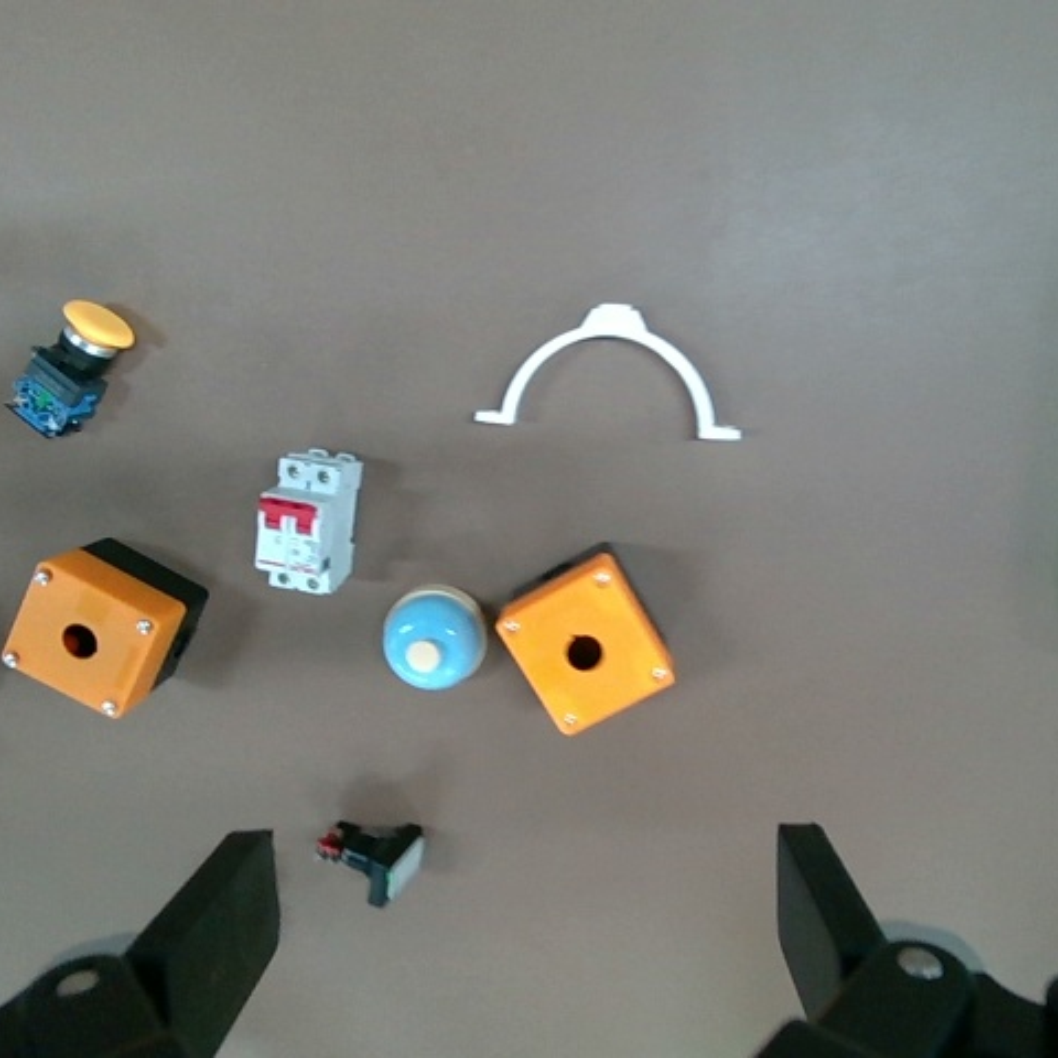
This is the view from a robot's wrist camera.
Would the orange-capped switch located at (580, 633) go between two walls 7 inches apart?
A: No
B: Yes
B: Yes
